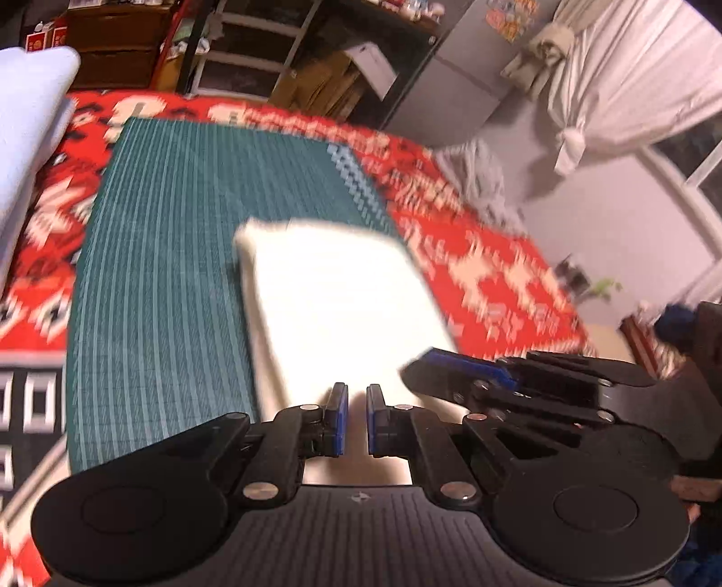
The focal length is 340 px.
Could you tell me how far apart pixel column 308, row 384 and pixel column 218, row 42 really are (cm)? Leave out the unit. 168.7
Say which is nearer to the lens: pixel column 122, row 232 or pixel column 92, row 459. pixel column 92, row 459
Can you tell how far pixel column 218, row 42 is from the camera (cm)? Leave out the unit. 105.3
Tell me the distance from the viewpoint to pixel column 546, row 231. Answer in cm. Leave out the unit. 135.4
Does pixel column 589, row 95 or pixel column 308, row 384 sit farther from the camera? pixel column 589, row 95
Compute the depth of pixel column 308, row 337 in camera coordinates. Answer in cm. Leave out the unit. 17.4
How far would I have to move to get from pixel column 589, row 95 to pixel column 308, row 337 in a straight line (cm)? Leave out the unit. 155.8
